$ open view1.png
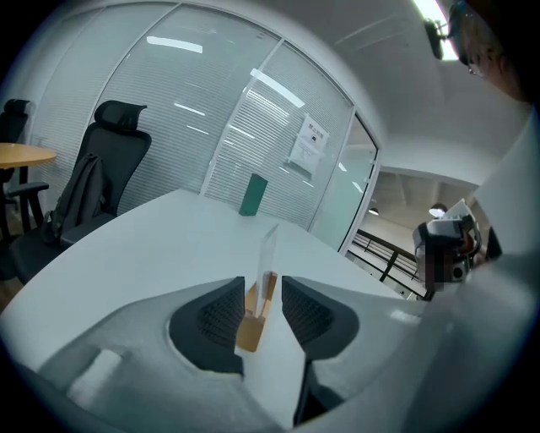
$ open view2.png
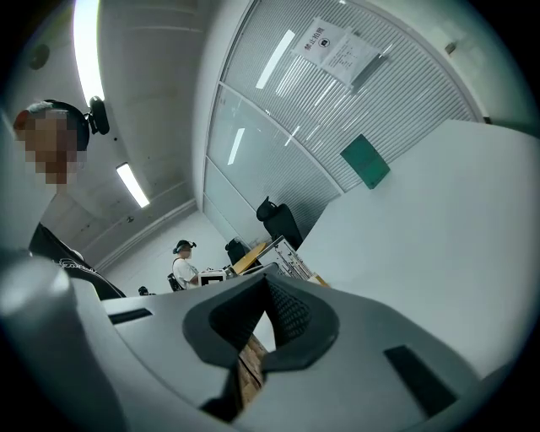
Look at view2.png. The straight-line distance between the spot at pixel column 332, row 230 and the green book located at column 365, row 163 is 0.390 m.
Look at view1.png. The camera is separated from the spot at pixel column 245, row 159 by 0.885 m.
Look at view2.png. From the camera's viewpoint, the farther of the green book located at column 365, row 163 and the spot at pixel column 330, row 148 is the spot at pixel column 330, row 148.
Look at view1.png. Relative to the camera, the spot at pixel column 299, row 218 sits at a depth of 1.256 m.
